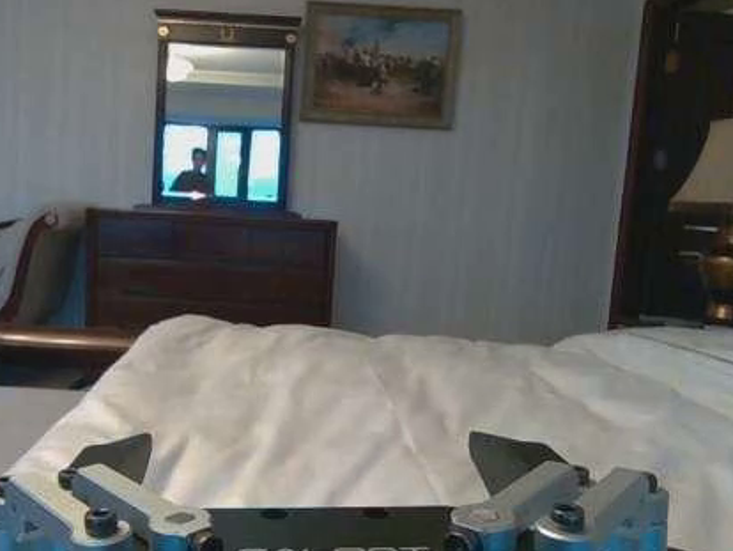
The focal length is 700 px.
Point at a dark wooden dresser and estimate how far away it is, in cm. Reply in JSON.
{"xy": [158, 264], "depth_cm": 321.6}
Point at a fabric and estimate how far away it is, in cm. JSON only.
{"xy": [289, 415], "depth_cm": 100.4}
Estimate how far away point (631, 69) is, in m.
3.665
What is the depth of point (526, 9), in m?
3.618
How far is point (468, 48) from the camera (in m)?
3.631
